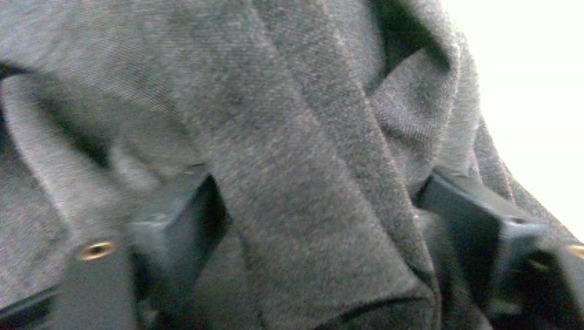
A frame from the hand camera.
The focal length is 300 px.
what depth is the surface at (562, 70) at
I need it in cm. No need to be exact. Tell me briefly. Looks like 16 cm.
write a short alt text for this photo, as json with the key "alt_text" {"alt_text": "close-up of crumpled dark grey fabric between two blurry gripper fingers, with a pale surface at the upper right"}
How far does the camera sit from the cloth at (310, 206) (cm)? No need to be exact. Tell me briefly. Close to 7 cm.
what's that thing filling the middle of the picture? it's a piece of dark grey fabric, all folded and bunched up.
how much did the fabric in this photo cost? can't tell, there's no price shown anywhere in the photo.
